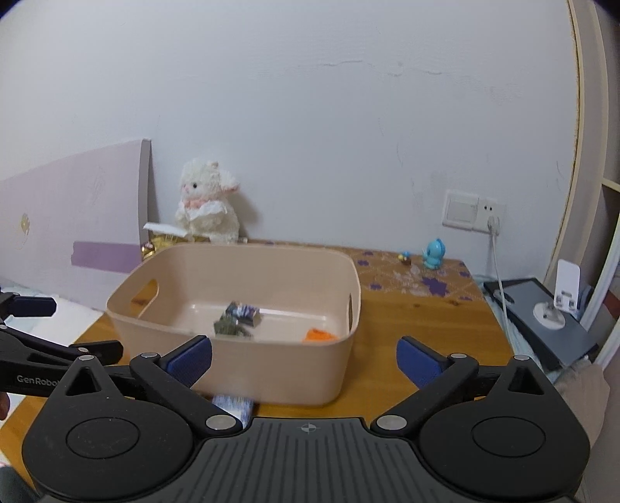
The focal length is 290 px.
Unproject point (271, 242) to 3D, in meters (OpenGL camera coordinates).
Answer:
(-0.098, 0.074, -0.742)

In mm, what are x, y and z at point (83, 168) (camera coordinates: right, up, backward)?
(-718, 328, -664)

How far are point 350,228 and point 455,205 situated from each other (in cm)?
27.1

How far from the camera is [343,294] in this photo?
0.41m

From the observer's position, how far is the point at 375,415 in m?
0.30

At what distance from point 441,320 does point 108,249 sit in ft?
2.93

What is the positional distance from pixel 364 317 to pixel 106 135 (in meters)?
0.90

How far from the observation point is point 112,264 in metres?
0.73

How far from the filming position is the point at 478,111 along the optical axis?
20.35 inches

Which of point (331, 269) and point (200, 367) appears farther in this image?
point (331, 269)

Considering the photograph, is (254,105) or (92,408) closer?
(92,408)

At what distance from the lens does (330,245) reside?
2.418ft

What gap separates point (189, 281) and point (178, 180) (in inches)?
15.70

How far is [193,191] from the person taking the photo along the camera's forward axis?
1.968ft

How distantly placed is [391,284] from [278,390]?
0.36m

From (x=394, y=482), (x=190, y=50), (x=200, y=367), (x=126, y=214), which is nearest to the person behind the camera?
(x=394, y=482)

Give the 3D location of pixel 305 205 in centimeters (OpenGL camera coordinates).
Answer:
(-1.2, 16.2, -69.8)

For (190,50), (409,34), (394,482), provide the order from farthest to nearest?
(190,50)
(409,34)
(394,482)

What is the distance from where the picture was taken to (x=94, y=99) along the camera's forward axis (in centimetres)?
60.4

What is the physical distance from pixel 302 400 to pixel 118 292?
0.26 meters

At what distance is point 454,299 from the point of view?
1.720 ft

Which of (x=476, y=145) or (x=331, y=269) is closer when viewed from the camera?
(x=331, y=269)

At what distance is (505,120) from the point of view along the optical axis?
0.51m
